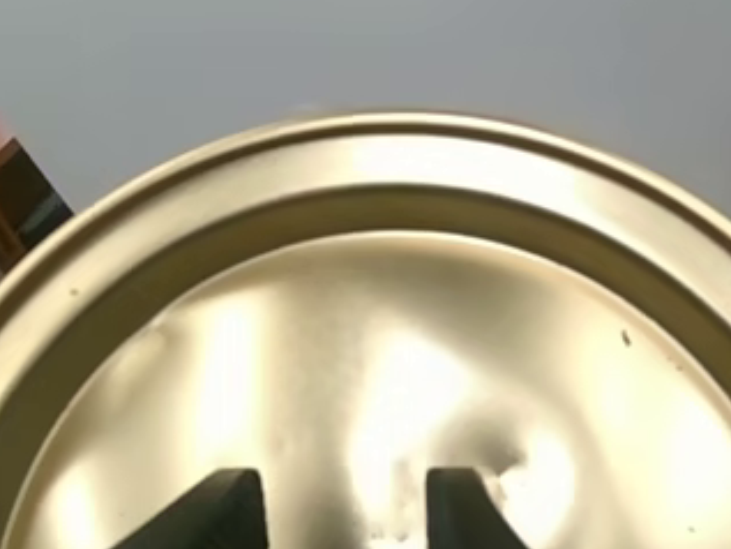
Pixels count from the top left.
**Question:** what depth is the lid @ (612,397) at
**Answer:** 5.5 in.

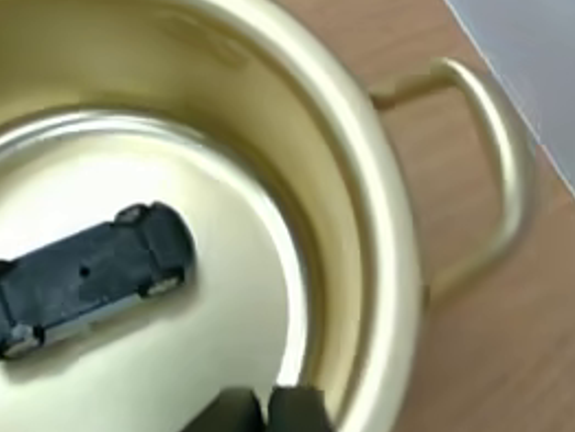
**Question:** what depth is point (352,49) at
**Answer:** 11.2 in.

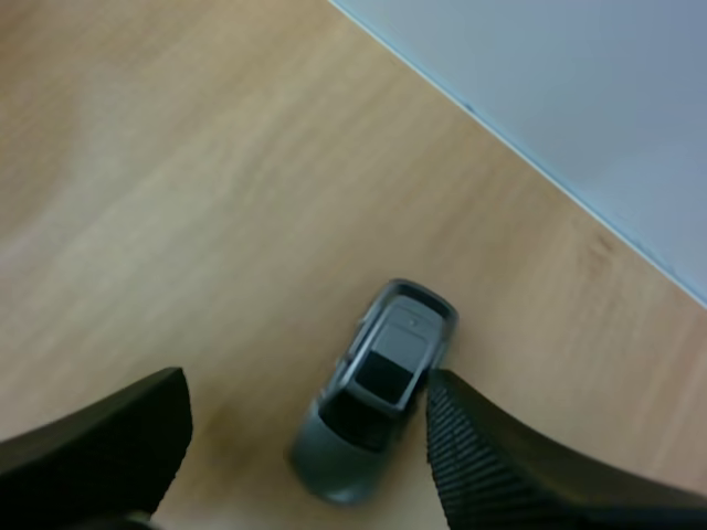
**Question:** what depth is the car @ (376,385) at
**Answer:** 4.6 in.

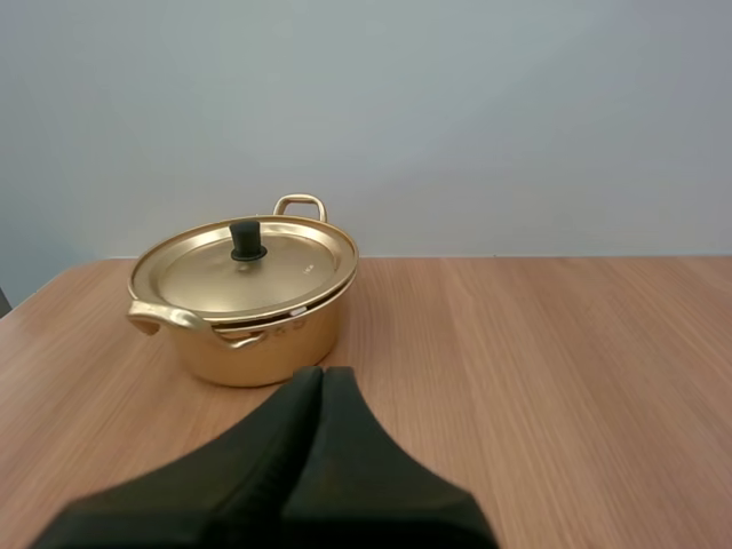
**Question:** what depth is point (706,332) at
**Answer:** 14.7 in.

